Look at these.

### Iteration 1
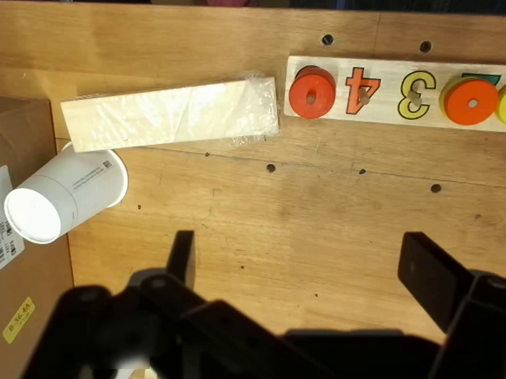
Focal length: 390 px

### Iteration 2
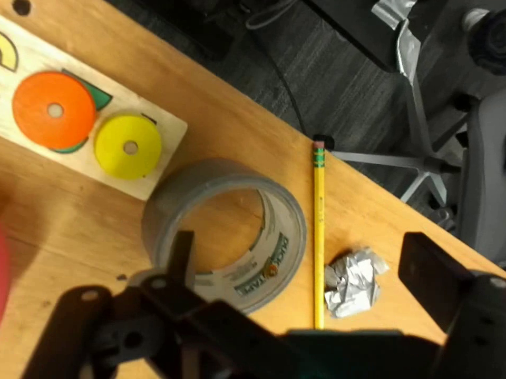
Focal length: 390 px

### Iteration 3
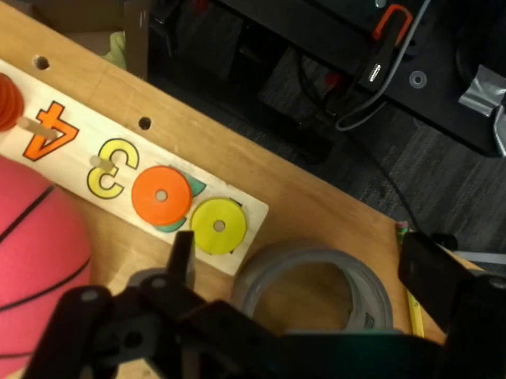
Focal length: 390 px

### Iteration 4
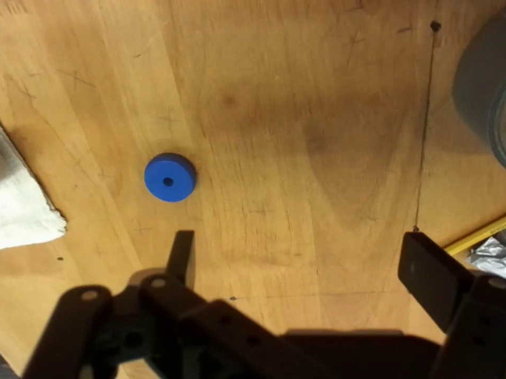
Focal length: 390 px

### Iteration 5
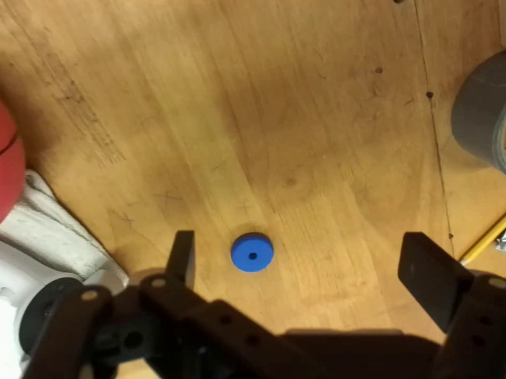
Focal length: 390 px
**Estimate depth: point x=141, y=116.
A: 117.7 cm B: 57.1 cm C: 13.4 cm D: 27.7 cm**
D: 27.7 cm

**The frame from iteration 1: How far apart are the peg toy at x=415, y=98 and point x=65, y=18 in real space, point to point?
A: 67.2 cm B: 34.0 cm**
B: 34.0 cm

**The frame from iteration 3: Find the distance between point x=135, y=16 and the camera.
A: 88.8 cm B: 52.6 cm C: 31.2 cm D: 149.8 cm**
A: 88.8 cm

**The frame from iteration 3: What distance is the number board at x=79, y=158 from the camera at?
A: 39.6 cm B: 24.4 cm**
B: 24.4 cm

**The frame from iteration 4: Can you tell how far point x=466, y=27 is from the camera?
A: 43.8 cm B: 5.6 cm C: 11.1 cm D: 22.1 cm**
D: 22.1 cm

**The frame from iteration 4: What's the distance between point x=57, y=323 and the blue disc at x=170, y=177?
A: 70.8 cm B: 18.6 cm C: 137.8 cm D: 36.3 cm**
B: 18.6 cm

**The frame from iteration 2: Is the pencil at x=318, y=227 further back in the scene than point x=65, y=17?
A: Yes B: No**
A: Yes

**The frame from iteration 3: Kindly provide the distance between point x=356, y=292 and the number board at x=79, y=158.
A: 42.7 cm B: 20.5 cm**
B: 20.5 cm

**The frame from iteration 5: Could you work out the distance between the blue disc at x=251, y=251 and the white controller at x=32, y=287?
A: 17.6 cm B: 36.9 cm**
A: 17.6 cm

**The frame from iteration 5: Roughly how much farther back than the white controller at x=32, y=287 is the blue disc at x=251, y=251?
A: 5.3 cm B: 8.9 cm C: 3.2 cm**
A: 5.3 cm

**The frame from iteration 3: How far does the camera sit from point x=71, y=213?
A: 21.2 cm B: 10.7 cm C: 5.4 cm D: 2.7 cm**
A: 21.2 cm

